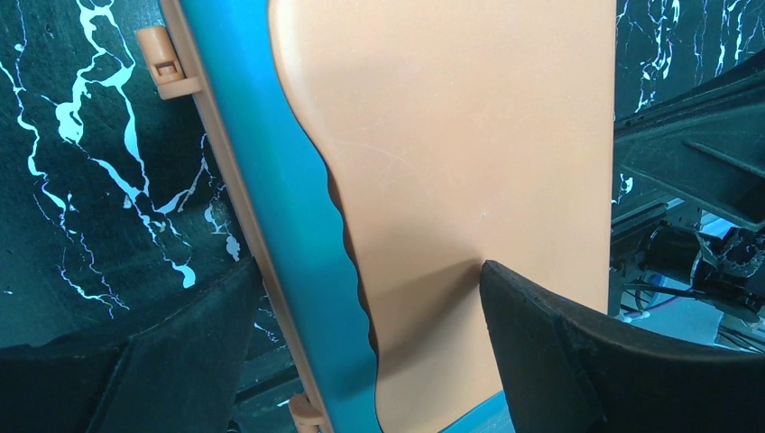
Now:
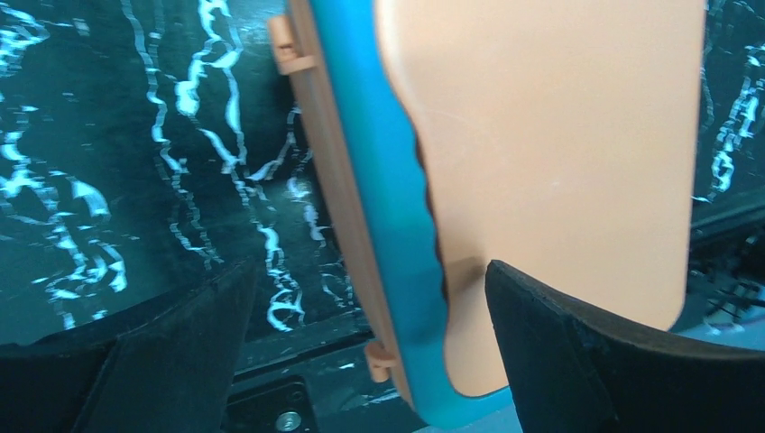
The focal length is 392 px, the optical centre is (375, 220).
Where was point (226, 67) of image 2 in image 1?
[117, 85]
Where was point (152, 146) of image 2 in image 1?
[29, 181]
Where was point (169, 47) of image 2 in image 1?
[39, 62]
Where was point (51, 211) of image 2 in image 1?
out of view
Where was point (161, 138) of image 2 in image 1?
[37, 171]
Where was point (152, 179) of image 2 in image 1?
[30, 220]
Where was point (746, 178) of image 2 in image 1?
[644, 180]
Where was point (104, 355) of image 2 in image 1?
on the gripper
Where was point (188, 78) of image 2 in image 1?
[71, 98]
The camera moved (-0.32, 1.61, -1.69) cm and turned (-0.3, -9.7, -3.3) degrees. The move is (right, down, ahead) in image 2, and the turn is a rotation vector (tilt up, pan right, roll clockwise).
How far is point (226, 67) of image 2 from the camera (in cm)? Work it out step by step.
Same point in image 1: (117, 85)
Lens distortion: small
Corrected for the turn = (117, 85) rotated by (0.3, 9.7, 3.3) degrees = (210, 83)
Parallax in x = 210 - 226 = -16 px
Pixels from centre = 210 - 375 = -165 px
Depth = (focal length · move right - pixels from centre · move ahead) / parallax = (392 · (-0.32) - (-165) · (-1.69)) / (-16) = (-125.44 - 278.85) / (-16) = -404.29 / (-16) = 25.3 cm
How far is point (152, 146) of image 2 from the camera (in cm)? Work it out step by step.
Same point in image 1: (29, 181)
Lens distortion: small
Corrected for the turn = (29, 181) rotated by (0.3, 9.7, 3.3) degrees = (135, 168)
Parallax in y = 168 - 146 = 22 px
Pixels from centre = 168 - 220 = -52 px
Depth = (focal length · move down - pixels from centre · move ahead) / parallax = (392 · 1.61 - (-52) · (-1.69)) / 22 = (631.12 - 87.88) / 22 = 543.24 / 22 = 24.7 cm
